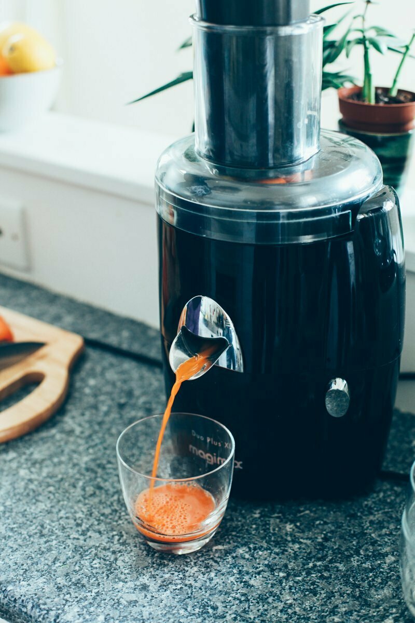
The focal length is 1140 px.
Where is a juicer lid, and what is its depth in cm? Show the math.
Position in the image: (267, 193)
Edges: (157, 199), (381, 184)
Size in the image = √((381 - 157)² + (199 - 184)²) = 225 px
Actual size ≈ 18.2 cm
Depth = focal length × actual size / size in the image = 1140 × 18.2 / 225 = 92.2 cm
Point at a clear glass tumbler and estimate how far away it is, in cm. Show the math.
Position in the image: (177, 479)
Edges: (176, 552), (177, 413)
Size in the image = √((177 - 176)² + (552 - 413)²) = 139 px
Actual size ≈ 12.4 cm
Depth = focal length × actual size / size in the image = 1140 × 12.4 / 139 = 101.7 cm
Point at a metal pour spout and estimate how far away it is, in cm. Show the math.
Position in the image: (206, 336)
Edges: (185, 305), (236, 371)
Size in the image = √((236 - 185)² + (371 - 305)²) = 83 px
Actual size ≈ 7.1 cm
Depth = focal length × actual size / size in the image = 1140 × 7.1 / 83 = 97.5 cm
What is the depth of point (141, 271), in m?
1.335
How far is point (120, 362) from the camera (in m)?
1.296
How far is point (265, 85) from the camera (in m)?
0.899
